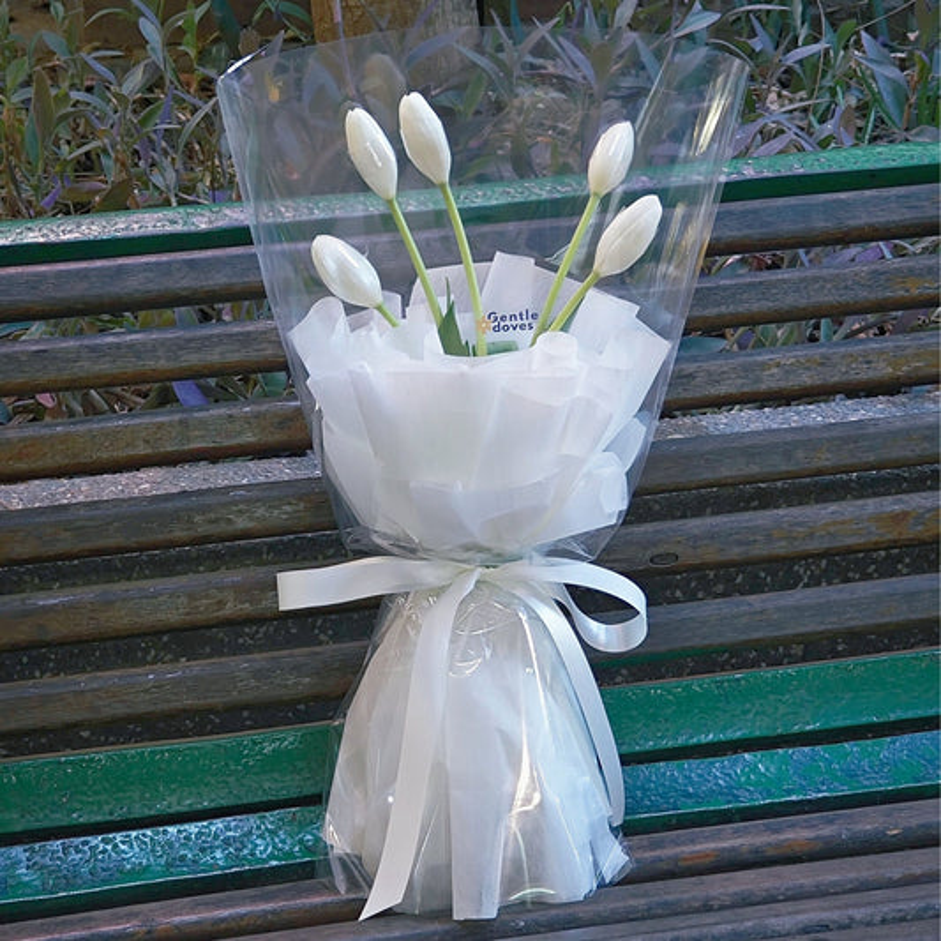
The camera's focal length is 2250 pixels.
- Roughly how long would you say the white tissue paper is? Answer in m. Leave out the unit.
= 0.39
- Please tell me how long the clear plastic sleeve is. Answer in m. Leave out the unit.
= 0.53
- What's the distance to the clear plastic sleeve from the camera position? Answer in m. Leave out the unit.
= 1.29
